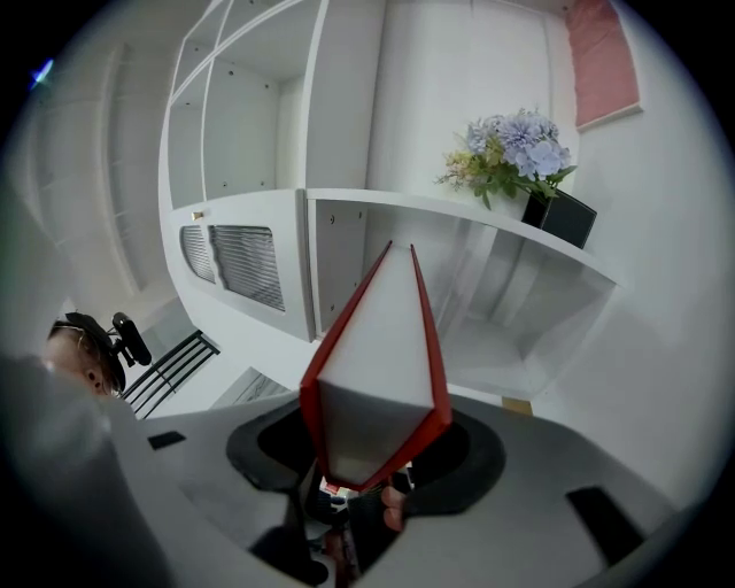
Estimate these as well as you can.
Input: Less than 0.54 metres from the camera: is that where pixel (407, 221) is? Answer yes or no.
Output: yes
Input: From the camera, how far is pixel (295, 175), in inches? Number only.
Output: 16.6
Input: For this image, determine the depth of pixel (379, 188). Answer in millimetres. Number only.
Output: 387
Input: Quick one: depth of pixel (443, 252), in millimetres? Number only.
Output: 407
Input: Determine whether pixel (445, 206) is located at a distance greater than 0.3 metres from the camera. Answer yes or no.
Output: no
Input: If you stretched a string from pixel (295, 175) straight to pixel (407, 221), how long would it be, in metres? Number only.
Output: 0.348
